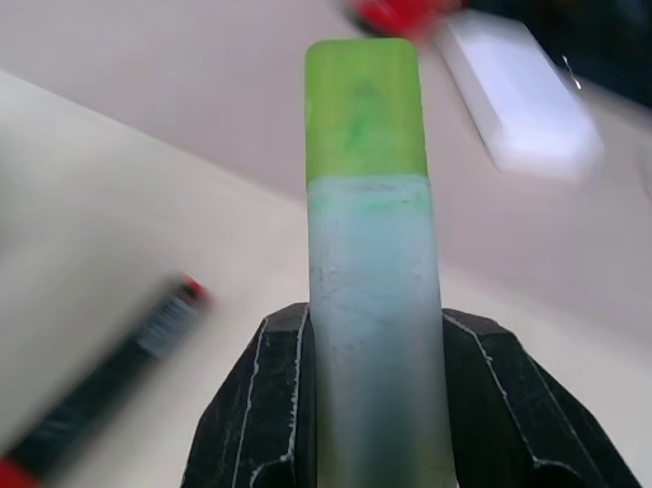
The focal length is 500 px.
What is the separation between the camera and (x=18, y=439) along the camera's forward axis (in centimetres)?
16.5

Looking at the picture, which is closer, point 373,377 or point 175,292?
point 373,377

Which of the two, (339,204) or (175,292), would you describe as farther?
(175,292)

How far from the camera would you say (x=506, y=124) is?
0.417 m

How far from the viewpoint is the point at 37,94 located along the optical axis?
0.306m

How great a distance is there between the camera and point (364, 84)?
0.100 meters

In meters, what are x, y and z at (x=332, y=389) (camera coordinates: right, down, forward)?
(0.001, 0.024, 0.082)

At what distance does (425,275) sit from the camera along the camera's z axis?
0.090 metres

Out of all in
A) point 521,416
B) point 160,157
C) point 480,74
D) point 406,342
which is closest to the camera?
point 521,416

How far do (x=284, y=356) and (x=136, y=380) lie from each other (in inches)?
5.77

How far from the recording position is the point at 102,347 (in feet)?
0.681

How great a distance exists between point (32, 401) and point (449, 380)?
17.3cm

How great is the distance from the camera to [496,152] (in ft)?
1.424

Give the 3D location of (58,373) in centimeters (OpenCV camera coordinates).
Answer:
(-10.6, 5.1, 19.7)

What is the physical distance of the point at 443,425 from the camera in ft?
0.267

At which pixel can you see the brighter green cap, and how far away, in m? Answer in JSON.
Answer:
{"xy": [365, 109], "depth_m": 0.098}

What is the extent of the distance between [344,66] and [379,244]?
3.8 centimetres

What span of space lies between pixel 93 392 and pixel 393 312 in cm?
14.4
